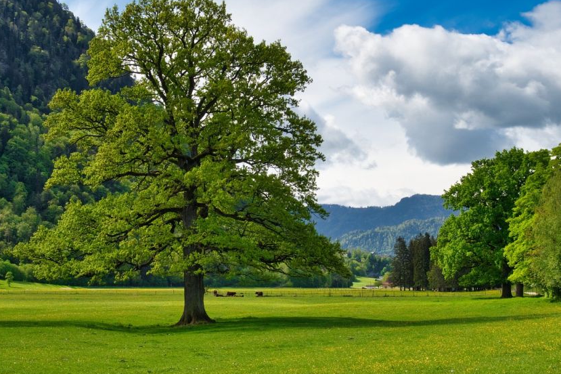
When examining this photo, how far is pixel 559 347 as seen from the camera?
23791 mm

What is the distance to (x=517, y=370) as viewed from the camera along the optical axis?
1903 centimetres

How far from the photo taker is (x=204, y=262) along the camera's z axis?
37230 mm

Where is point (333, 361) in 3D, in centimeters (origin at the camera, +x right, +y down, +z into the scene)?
(225, 735, 2263)

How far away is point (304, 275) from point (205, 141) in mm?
12606

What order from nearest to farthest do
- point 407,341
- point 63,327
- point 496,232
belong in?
1. point 407,341
2. point 63,327
3. point 496,232

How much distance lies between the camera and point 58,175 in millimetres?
39450

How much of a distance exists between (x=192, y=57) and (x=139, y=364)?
24483 millimetres

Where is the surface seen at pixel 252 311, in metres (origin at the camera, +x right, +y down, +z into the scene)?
(-3.32, 14.48, 62.70)

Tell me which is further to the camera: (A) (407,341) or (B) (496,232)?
(B) (496,232)

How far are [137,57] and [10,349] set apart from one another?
22.6 m

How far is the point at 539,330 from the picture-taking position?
30.3 m

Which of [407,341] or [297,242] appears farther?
[297,242]

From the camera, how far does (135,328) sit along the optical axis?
40.0 metres

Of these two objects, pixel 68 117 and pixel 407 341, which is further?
pixel 68 117

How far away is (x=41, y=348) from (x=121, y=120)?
1646 cm

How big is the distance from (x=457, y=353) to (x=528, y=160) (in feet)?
192

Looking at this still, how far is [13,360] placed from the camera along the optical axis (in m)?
23.2

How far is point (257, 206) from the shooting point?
4002 cm

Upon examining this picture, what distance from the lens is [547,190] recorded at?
60612mm

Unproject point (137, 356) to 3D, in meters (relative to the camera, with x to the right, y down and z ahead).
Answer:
(-6.78, 8.01, 25.56)

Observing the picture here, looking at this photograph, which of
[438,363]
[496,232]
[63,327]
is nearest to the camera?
[438,363]

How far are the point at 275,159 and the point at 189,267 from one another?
10.3 meters
